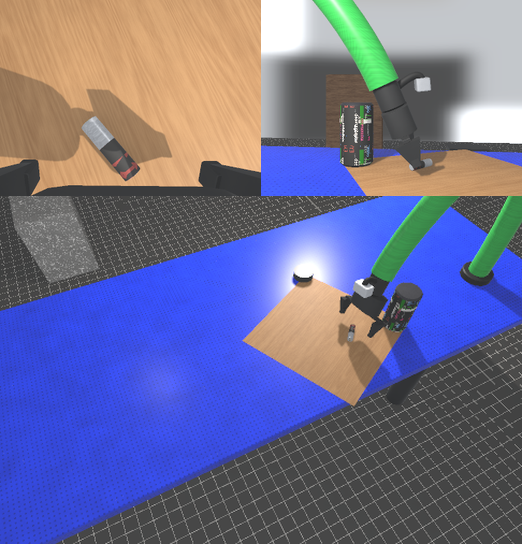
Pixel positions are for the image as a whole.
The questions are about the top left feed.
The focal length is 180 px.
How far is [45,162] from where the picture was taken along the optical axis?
0.130 meters

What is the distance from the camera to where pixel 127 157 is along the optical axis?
124 mm

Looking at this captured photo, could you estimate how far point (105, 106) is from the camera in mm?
145

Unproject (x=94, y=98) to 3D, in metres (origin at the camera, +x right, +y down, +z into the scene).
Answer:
(-0.030, 0.001, 0.146)

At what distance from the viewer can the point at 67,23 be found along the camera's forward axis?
0.530 feet

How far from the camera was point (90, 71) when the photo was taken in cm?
15.2

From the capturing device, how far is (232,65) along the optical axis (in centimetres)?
15.9

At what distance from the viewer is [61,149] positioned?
134mm

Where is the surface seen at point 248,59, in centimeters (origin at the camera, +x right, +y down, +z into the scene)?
(8.5, -2.6, 16.1)

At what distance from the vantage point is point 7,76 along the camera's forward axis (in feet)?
0.480

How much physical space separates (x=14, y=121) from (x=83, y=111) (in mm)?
59

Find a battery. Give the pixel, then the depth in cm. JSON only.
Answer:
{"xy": [111, 148], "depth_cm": 12.3}
